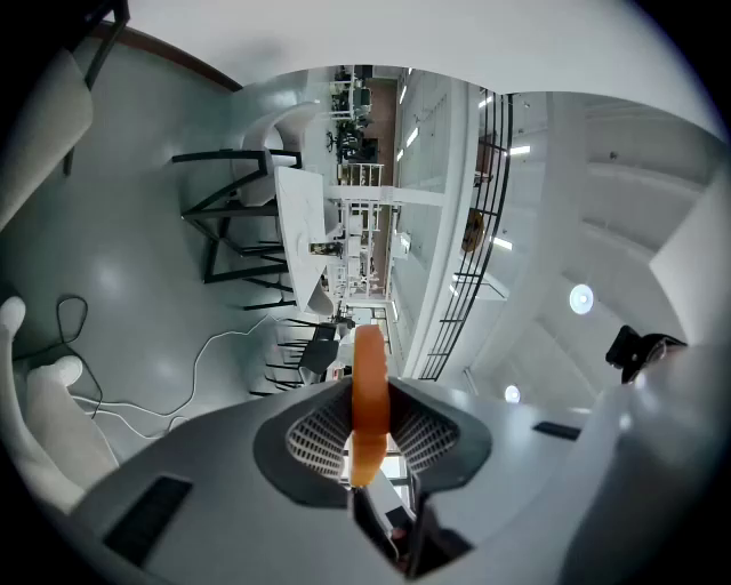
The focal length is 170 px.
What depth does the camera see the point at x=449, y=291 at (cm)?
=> Its depth is about 353.9 cm.
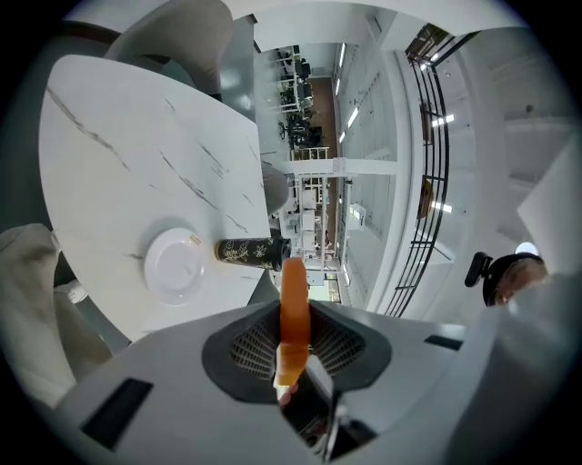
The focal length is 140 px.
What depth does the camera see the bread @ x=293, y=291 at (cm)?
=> Its depth is about 10.0 cm.
